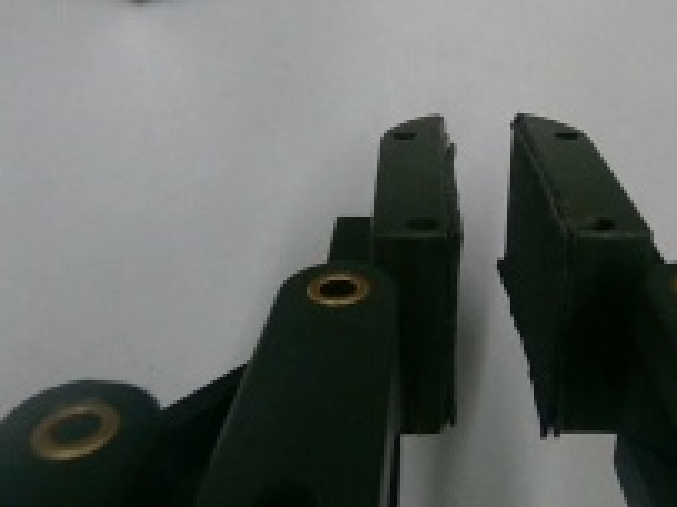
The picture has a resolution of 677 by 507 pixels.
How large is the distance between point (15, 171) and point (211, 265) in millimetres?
39

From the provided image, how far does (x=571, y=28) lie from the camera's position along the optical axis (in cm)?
13.9

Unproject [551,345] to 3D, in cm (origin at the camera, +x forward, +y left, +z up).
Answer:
(8.1, -2.5, -1.1)

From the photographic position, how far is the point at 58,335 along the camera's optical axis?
115mm

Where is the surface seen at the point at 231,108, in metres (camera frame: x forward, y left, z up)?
(0.133, 0.019, 0.026)

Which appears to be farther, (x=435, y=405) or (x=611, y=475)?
(x=611, y=475)

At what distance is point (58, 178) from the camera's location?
0.13 meters

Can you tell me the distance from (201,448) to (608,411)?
4.5 centimetres

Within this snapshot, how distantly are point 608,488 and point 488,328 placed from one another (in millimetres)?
31

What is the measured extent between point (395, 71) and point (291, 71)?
0.02 metres

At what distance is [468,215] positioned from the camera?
121 mm

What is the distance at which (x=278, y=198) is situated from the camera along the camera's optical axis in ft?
0.39

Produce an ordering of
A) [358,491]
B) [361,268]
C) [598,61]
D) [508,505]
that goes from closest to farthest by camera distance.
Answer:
[358,491]
[361,268]
[508,505]
[598,61]

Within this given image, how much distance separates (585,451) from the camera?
0.11 m

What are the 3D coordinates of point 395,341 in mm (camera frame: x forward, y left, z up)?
(68, -5, -8)

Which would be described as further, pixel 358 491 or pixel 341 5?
pixel 341 5

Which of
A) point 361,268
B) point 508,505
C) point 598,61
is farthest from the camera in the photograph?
point 598,61

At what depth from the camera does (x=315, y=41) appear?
0.14 metres

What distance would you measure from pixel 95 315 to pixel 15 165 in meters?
0.03

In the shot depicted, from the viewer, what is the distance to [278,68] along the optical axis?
0.448 feet

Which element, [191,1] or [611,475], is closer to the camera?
[611,475]

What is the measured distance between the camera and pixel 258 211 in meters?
0.12

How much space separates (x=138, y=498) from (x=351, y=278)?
0.03 meters
